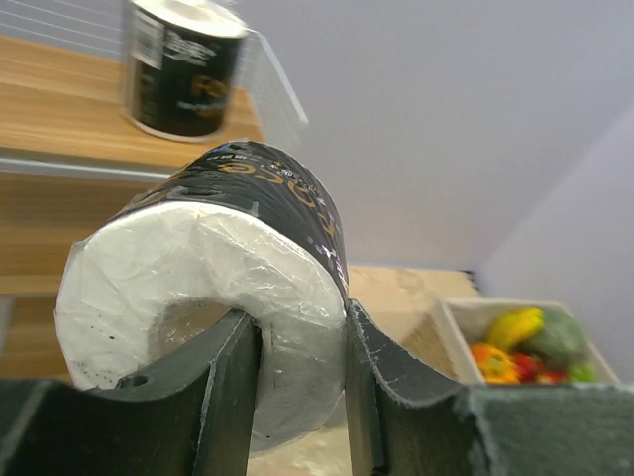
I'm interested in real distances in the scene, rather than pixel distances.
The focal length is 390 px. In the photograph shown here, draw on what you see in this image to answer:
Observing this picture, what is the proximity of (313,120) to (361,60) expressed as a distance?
121mm

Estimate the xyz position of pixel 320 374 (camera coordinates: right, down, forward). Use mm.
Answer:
(-1, 43, 126)

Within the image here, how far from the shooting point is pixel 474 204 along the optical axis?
918 millimetres

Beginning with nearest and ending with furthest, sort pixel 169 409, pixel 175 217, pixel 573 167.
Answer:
1. pixel 169 409
2. pixel 175 217
3. pixel 573 167

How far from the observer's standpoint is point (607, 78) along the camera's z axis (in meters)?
0.742

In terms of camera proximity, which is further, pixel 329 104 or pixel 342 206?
pixel 342 206

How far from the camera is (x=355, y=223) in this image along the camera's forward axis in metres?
0.870

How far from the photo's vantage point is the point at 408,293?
960 millimetres

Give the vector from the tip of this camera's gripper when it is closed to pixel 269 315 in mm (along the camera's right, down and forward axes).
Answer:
(-8, -2, -31)

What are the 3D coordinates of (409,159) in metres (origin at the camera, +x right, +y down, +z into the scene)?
(0.172, -0.163, 0.770)

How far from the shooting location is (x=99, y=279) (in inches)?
4.37

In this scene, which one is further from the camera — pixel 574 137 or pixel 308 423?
pixel 574 137

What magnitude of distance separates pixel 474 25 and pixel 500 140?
0.858ft

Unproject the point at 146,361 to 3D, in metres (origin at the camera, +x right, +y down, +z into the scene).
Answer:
(-0.055, 0.037, 0.119)

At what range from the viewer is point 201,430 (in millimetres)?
70

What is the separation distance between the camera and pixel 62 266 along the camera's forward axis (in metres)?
0.412

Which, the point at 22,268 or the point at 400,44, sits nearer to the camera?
the point at 22,268

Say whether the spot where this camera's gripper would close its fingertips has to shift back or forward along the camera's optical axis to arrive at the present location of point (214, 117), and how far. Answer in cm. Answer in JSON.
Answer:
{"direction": "forward", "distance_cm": 21.3}

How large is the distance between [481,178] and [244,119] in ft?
2.024

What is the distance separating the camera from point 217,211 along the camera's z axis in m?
0.109

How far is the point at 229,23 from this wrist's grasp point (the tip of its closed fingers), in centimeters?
28.2

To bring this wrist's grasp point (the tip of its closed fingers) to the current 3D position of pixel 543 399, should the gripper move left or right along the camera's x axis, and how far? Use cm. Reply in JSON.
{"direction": "right", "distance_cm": 2.7}

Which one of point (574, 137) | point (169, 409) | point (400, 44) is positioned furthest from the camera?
point (574, 137)

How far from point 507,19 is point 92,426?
29.65 inches

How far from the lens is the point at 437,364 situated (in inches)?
27.28

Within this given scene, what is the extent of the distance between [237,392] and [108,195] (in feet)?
1.606

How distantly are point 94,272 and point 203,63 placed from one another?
258 millimetres
